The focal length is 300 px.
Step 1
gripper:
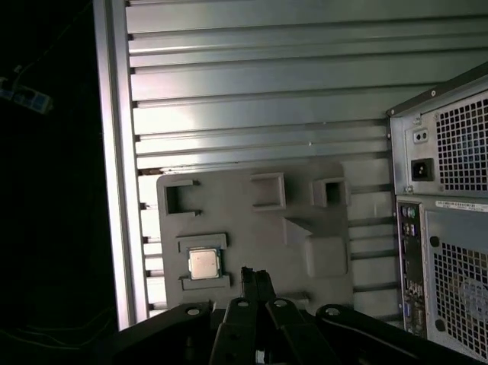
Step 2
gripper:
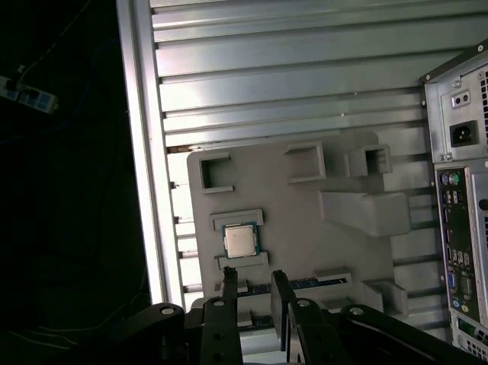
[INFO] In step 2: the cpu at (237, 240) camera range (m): 0.324
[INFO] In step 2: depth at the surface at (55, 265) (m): 1.161
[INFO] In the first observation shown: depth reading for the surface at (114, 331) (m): 1.182
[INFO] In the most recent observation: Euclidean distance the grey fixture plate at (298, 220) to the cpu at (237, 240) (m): 0.071
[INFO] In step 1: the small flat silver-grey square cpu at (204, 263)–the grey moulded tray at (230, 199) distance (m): 0.077
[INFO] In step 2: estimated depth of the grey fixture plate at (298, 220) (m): 0.339
